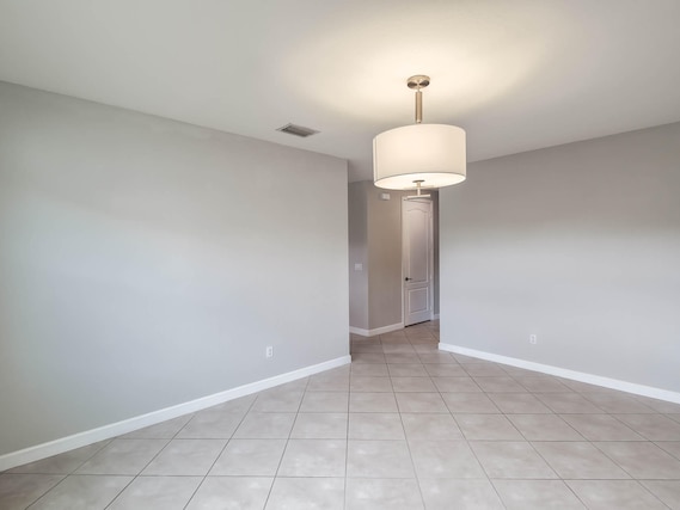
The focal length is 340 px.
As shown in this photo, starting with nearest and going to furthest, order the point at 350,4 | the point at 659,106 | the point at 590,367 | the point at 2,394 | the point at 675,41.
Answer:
the point at 350,4
the point at 675,41
the point at 2,394
the point at 659,106
the point at 590,367

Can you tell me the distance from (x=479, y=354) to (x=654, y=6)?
3.83 meters

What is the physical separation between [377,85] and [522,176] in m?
2.61

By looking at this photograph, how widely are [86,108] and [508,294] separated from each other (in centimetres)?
460

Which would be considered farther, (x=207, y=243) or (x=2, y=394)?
(x=207, y=243)

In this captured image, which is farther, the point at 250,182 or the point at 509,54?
the point at 250,182

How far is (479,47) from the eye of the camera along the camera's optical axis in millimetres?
1867

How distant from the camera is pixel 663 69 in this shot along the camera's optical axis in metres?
2.16

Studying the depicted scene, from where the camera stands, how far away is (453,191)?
15.3 ft

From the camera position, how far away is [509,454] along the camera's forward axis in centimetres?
238

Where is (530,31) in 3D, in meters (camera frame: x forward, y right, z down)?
(1.75, 0.97, -1.14)

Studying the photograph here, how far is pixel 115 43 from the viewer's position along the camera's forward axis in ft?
5.93

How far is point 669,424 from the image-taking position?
278cm

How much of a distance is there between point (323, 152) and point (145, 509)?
3.46 m

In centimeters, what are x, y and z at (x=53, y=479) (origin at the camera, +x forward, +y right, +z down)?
(213, -182, 143)

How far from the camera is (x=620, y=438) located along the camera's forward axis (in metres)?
2.58

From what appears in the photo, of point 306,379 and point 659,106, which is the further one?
point 306,379

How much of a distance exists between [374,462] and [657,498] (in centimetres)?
161

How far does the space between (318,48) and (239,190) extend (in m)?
1.75

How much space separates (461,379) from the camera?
3.79m

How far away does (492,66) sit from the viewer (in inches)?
81.5

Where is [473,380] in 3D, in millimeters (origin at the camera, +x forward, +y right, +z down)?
(3745, 1461, 1373)

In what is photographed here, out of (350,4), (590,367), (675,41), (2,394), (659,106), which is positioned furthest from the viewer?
(590,367)
